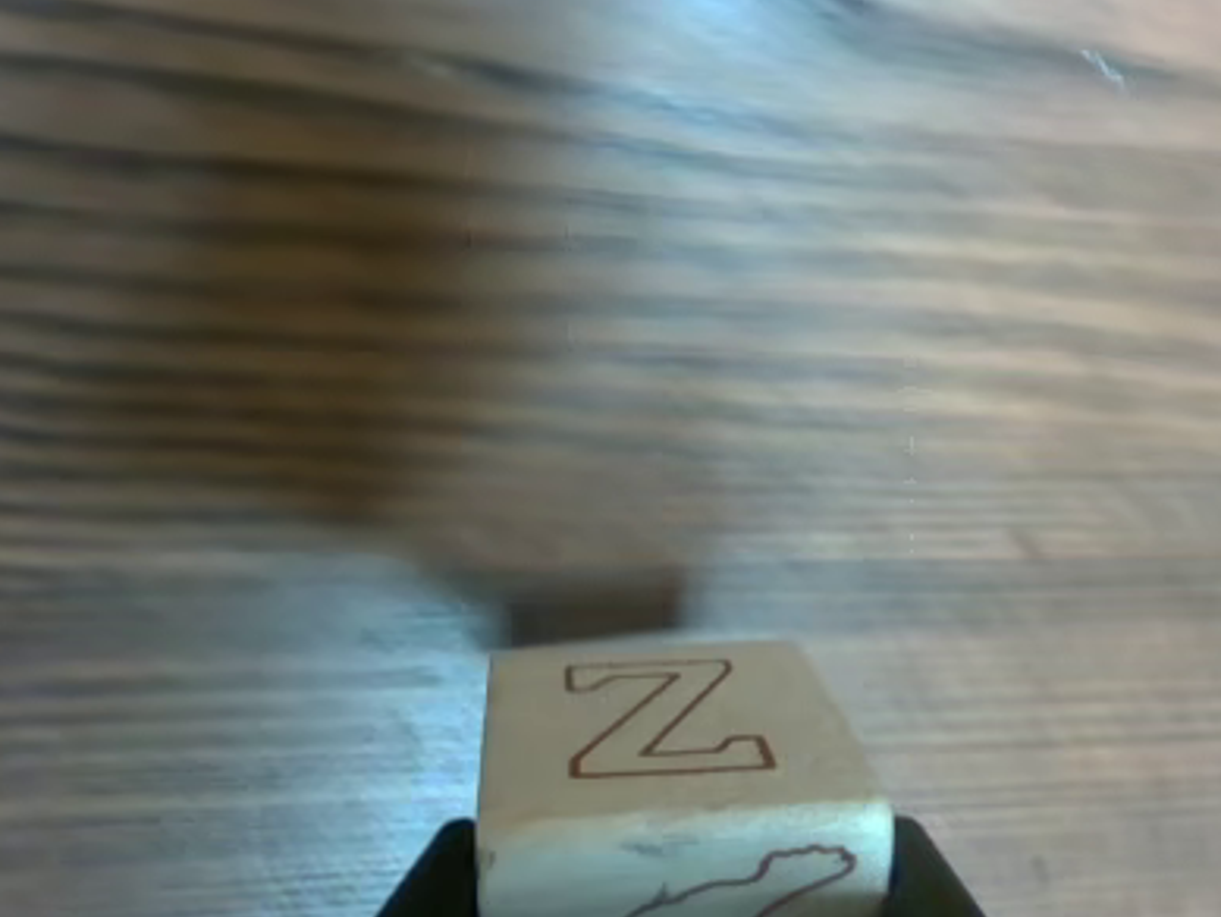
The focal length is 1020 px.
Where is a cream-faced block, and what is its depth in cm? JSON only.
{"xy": [685, 818], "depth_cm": 7.4}
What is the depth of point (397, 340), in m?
0.11
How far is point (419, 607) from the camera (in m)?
0.12
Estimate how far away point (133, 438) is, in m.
0.10
